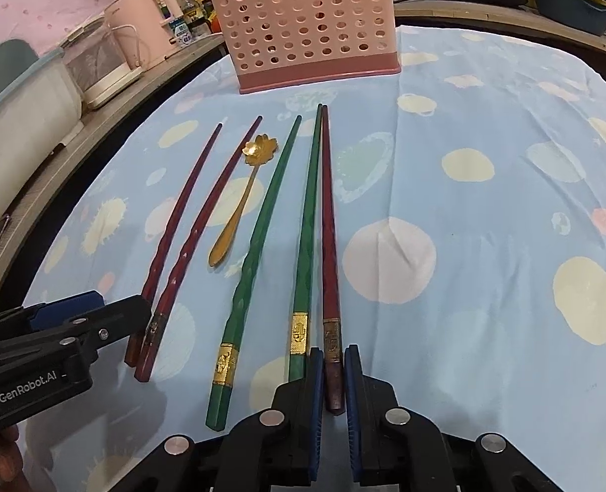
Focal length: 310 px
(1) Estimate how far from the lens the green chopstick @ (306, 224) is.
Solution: About 17.1 centimetres.
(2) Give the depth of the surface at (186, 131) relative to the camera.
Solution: About 31.4 centimetres.
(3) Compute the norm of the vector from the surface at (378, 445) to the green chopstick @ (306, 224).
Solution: About 12.6 centimetres.
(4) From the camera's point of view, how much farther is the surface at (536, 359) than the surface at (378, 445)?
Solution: About 3.4 centimetres.
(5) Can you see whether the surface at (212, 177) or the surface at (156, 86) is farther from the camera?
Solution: The surface at (156, 86).
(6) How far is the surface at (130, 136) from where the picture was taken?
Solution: About 38.5 centimetres.
